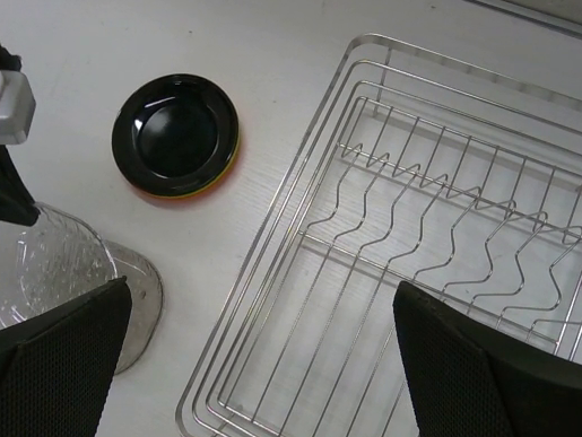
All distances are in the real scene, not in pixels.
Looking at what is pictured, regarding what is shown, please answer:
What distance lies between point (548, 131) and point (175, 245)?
437mm

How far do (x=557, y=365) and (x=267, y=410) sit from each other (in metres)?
0.414

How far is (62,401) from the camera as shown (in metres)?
0.100

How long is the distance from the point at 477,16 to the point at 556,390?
1.921 ft

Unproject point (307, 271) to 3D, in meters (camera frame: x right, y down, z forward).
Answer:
(0.018, 0.058, 0.484)

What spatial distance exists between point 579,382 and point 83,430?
11.1 cm

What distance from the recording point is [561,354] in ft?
1.444

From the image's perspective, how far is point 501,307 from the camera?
45.6 cm

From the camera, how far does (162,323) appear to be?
48.3cm

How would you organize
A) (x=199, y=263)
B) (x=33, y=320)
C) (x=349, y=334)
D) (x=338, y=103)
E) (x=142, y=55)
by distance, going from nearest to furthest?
(x=33, y=320)
(x=349, y=334)
(x=199, y=263)
(x=338, y=103)
(x=142, y=55)

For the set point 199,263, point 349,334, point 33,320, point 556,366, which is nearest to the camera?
point 556,366

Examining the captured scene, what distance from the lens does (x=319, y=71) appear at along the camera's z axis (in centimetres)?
54.7

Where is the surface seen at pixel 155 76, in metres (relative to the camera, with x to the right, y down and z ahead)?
(-0.172, -0.180, 0.565)

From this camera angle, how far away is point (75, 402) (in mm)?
106

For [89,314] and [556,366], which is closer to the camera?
[556,366]

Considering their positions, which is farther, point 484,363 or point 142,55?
point 142,55

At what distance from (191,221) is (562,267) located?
1.321 feet

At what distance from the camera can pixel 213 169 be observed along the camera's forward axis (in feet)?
1.632

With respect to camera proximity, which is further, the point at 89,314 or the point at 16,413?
the point at 89,314

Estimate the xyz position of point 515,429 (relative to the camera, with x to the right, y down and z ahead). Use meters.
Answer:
(0.038, 0.035, 0.072)

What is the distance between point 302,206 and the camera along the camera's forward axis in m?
0.504

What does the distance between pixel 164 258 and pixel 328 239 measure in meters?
0.188

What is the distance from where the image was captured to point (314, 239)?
487 mm
